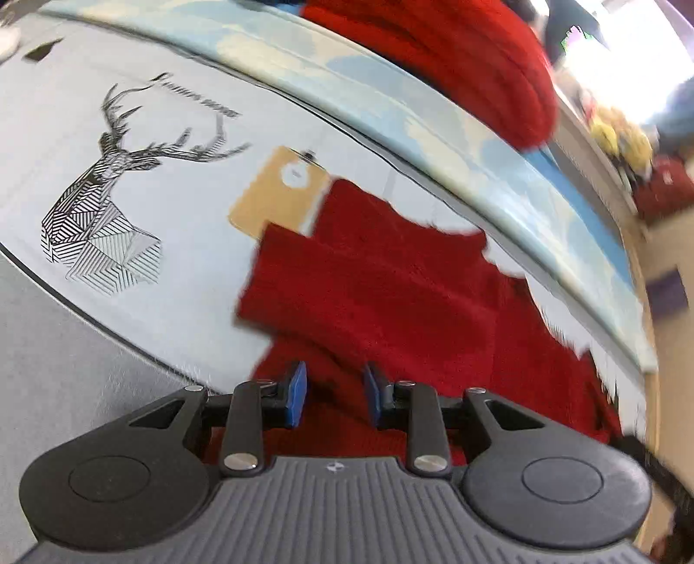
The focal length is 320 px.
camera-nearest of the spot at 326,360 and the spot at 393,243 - the spot at 326,360
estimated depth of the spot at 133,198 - 23cm
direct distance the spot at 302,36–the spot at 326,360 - 53cm
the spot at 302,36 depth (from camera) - 42cm
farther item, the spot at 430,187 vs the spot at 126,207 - the spot at 430,187
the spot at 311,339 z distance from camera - 22cm
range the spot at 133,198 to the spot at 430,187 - 35cm
